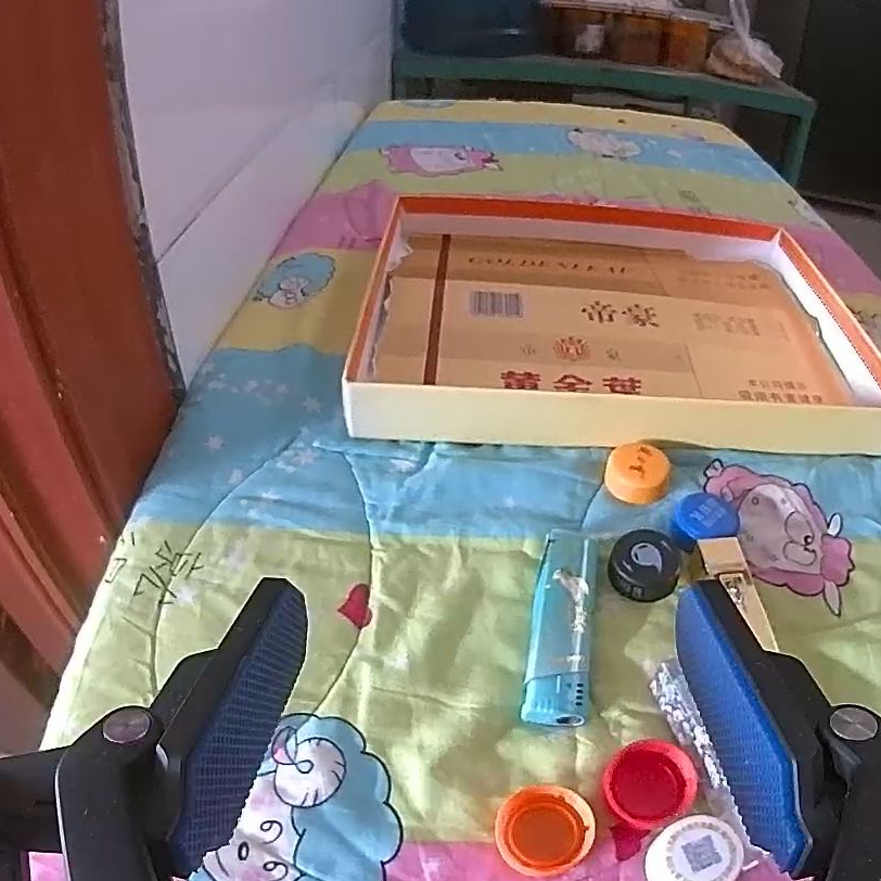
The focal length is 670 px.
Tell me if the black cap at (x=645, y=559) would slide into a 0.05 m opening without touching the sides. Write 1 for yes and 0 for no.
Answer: 1
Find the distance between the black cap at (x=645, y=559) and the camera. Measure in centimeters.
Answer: 26 cm
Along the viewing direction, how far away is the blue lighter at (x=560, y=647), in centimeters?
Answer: 23 cm
